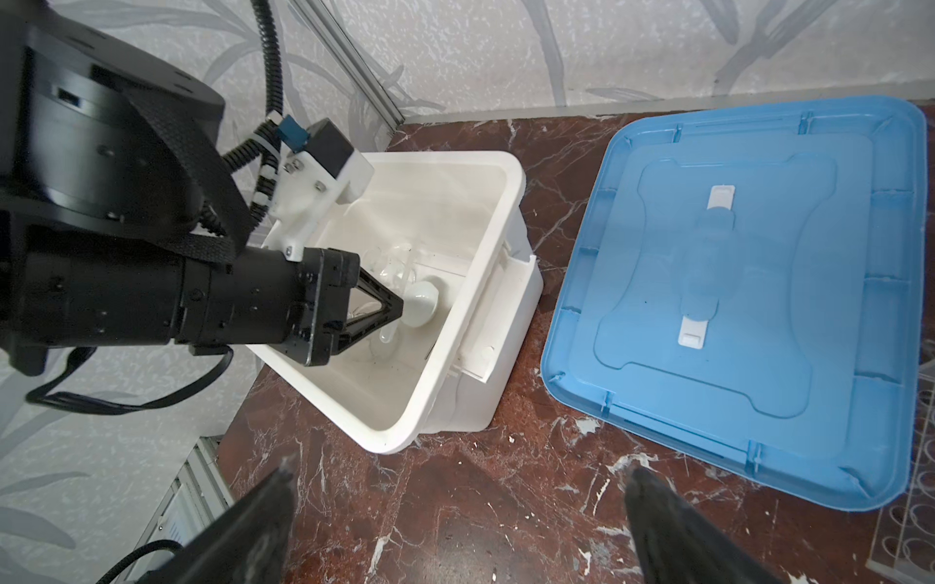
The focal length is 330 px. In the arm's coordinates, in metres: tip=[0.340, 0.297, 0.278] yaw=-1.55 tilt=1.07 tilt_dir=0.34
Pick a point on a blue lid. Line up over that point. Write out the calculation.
Blue lid: pixel (777, 274)
Going straight down, the gripper lands at: (600, 489)
Offset right in the image ≈ 0.180 m
Offset up in the image ≈ 0.152 m
Image right, in the arm's axes = (cos(yaw), sin(yaw)) = (cos(-1.55), sin(-1.55)) = (0.021, -1.000)
Image up, in the arm's axes = (-sin(yaw), cos(yaw)) = (1.000, 0.021)
Move = offset right × image right + offset up × image up = 0.180 × (0.021, -1.000) + 0.152 × (1.000, 0.021) = (0.156, -0.177) m
Goal = tip + move = (0.340, 0.297) + (0.156, -0.177) = (0.496, 0.120) m
Distance to move = √(0.156² + (-0.177)²) = 0.236 m
Lined up to begin with (within 0.02 m)? 0.236 ≥ 0.02, so no
